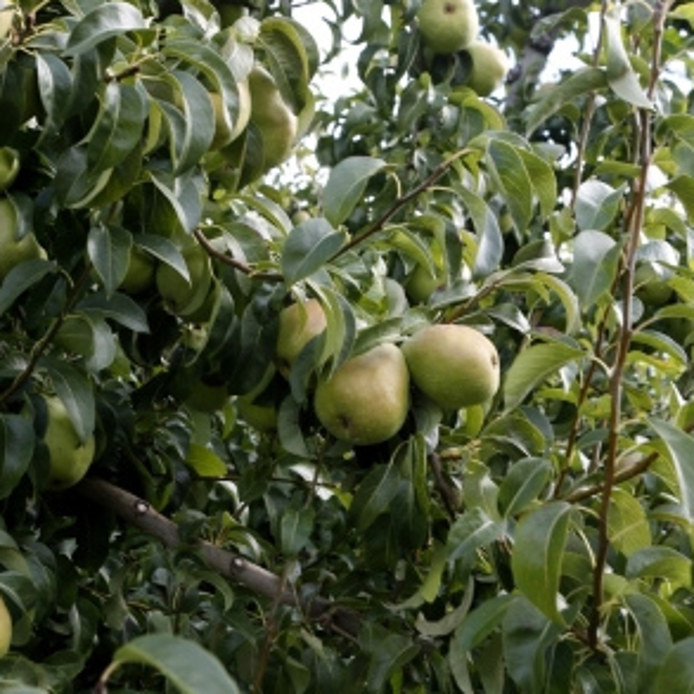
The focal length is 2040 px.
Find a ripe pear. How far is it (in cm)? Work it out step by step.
Pixel: (271, 119)
Endpoints: (259, 69), (280, 162)
Apparent span = √((280 − 259)² + (162 − 69)²) = 95 px
True span ≈ 7.8 cm
Depth = focal length × true span ÷ apparent span = 2040 × 7.8 ÷ 95 = 167.5 cm
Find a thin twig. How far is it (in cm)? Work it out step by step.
Pixel: (401, 202)
Endpoints: (330, 264), (472, 148)
Apparent span = √((472 − 330)² + (264 − 148)²) = 183 px
True span ≈ 14.0 cm
Depth = focal length × true span ÷ apparent span = 2040 × 14.0 ÷ 183 = 156.1 cm
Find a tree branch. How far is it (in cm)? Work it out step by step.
Pixel: (219, 557)
Endpoints: (79, 484), (356, 631)
Apparent span = √((356 − 79)² + (631 − 484)²) = 314 px
True span ≈ 25.7 cm
Depth = focal length × true span ÷ apparent span = 2040 × 25.7 ÷ 314 = 167.0 cm
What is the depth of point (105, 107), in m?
1.375
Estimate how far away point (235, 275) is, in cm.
157.1
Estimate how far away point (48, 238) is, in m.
1.590
